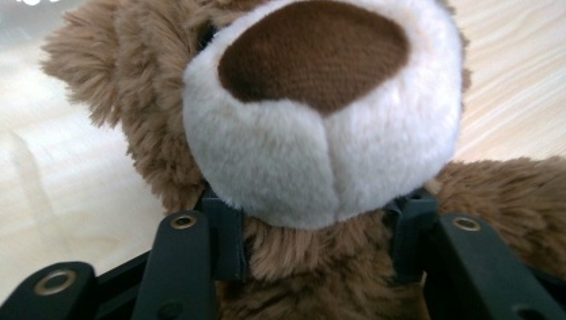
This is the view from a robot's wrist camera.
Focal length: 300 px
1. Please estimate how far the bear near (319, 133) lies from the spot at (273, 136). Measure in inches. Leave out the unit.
0.4
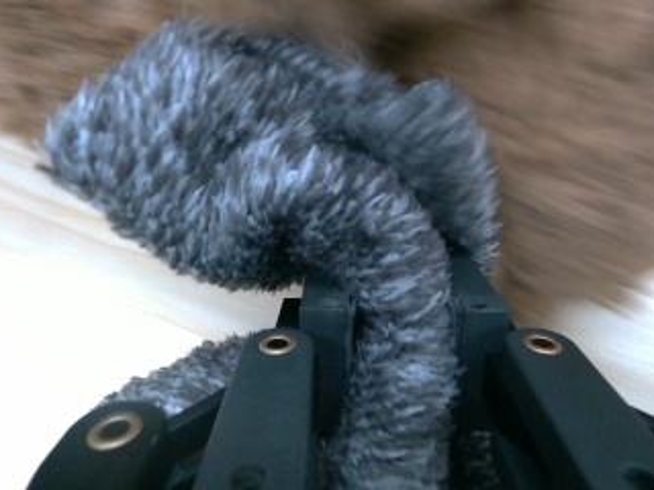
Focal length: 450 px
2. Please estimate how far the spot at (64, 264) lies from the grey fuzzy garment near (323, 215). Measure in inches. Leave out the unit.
5.5
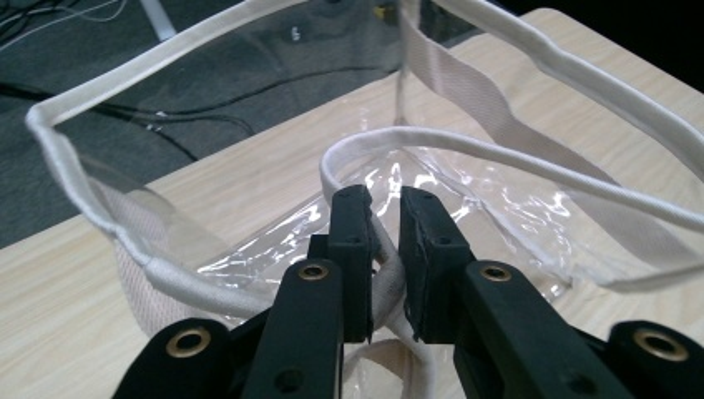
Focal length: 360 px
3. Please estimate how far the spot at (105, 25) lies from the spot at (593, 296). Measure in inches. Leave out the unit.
74.9
